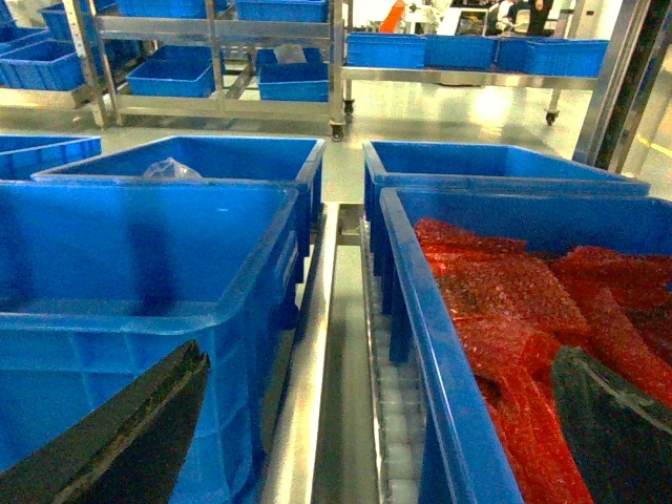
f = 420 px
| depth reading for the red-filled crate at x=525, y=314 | 37.8cm |
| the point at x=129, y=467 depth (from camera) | 7.0cm |
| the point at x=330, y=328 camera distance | 48.6cm |
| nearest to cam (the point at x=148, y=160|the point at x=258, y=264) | the point at x=258, y=264 |
